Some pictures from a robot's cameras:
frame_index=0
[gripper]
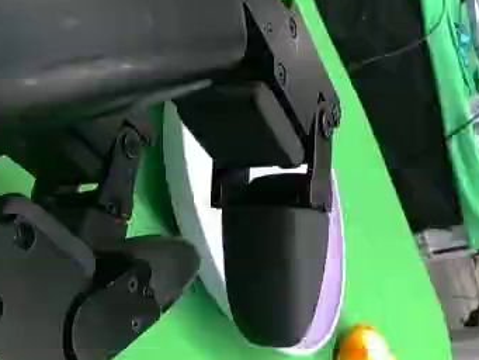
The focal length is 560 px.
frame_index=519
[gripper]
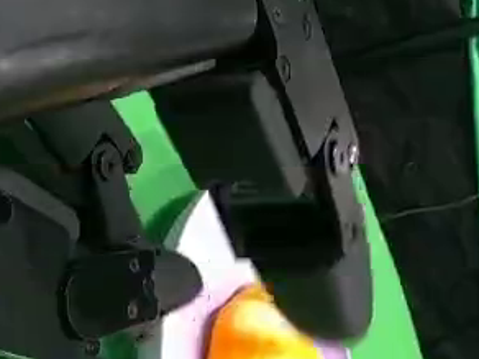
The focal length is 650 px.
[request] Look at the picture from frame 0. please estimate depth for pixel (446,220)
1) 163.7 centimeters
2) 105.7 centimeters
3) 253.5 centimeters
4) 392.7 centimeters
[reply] 2) 105.7 centimeters
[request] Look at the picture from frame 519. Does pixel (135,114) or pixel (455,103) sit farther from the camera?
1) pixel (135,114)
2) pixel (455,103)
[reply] 2) pixel (455,103)
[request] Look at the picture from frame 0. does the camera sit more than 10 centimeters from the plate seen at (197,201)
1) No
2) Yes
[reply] 2) Yes
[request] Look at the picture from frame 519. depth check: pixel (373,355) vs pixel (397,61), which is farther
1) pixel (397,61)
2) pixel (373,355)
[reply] 1) pixel (397,61)
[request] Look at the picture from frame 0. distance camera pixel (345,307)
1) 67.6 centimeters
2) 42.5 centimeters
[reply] 2) 42.5 centimeters
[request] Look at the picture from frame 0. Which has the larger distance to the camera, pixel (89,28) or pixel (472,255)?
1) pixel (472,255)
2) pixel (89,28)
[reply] 1) pixel (472,255)
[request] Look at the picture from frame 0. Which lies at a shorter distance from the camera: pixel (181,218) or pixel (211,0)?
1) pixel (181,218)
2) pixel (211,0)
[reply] 2) pixel (211,0)
